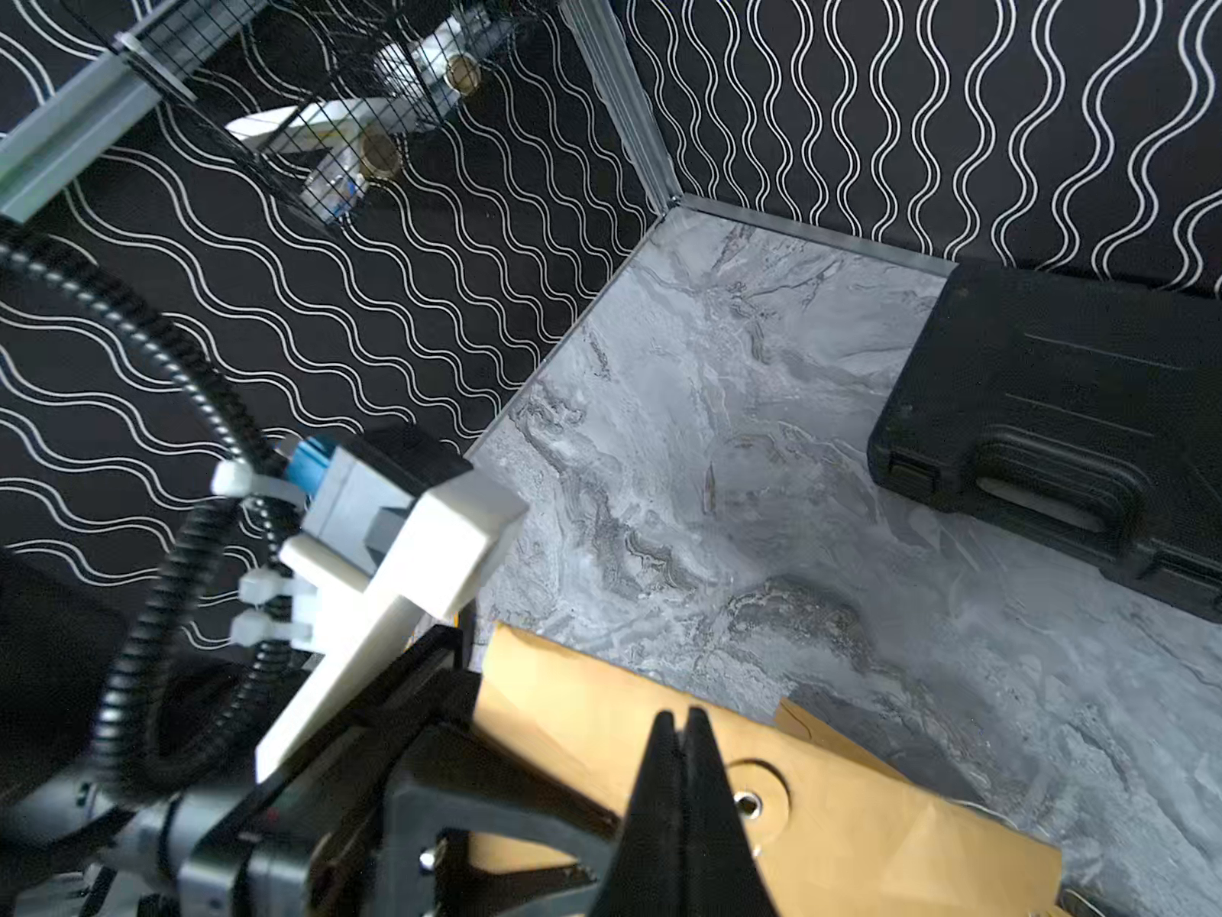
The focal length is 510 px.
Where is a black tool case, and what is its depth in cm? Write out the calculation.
Pixel: (1116, 418)
Edges: (1070, 554), (1136, 287)
Apparent size = √((1136 - 1070)² + (554 - 287)²) = 275 px
Actual size ≈ 18.9 cm
Depth = focal length × actual size / apparent size = 510 × 18.9 / 275 = 35.1 cm
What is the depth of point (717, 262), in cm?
63.3
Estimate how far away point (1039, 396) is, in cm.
36.0
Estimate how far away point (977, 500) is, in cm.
36.8
